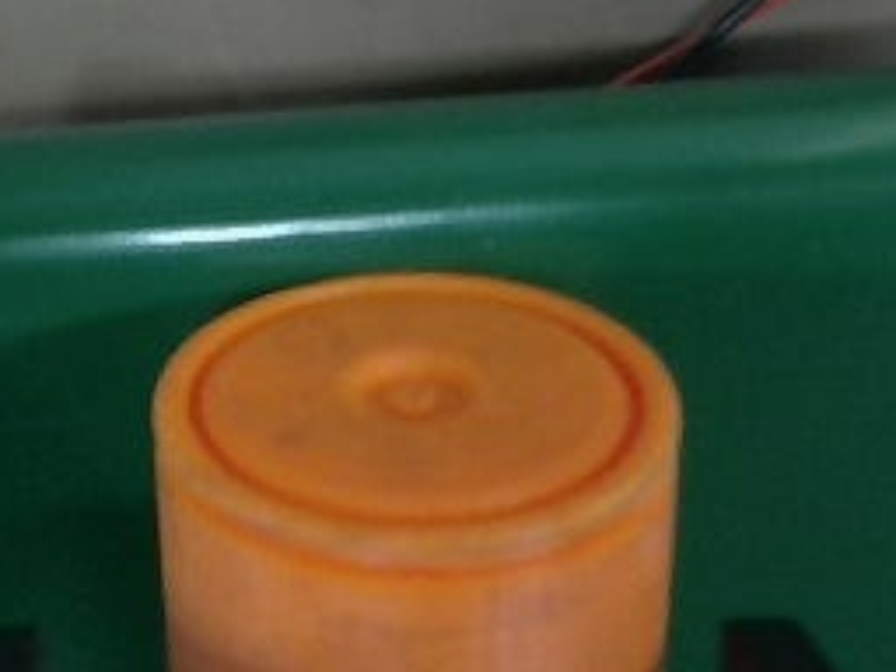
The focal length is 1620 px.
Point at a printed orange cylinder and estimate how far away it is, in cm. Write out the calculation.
Position in the image: (414, 463)
Edges: (169, 612), (666, 612)
Apparent span = 666 − 169 = 497 px
True span ≈ 4.2 cm
Distance from the camera = focal length × true span ÷ apparent span = 1620 × 4.2 ÷ 497 = 13.7 cm
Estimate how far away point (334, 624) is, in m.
0.129
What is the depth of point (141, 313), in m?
0.170
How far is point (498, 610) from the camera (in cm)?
12.7
